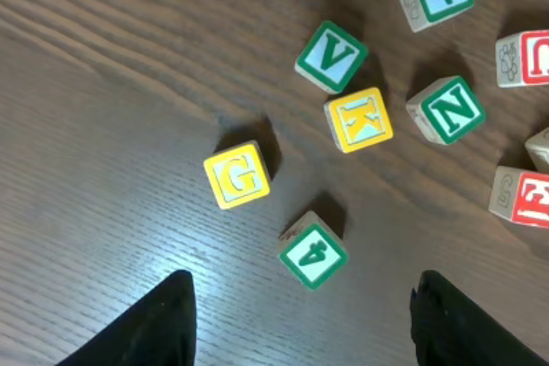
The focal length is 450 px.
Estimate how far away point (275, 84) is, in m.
0.276
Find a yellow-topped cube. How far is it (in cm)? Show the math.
Position in the image: (235, 167)
Edge pixels: (228, 150), (247, 202)
Span in the image = √((247 − 228)² + (202 − 150)²) = 55 px
Physical span ≈ 3.1 cm
Depth = focal length × physical span ÷ span in the image = 450 × 3.1 ÷ 55 = 25.4 cm
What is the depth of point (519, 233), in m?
0.290
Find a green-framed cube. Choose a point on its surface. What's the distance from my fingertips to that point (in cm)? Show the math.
Where the fingertips would meet: pixel (296, 297), depth ≈ 9.5 cm
Green-framed cube: pixel (332, 56), depth ≈ 24.6 cm
Ahead = object depth − fingertip depth = 24.6 − 9.5 = 15.1 cm
Right of the fingertips ≈ 1.9 cm
Down from the fingertips ≈ -7.9 cm
Distance = √(ahead² + right² + down²) = √(15.1² + 1.9² + (-7.9)²) = 17.1 cm
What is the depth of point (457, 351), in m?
0.069
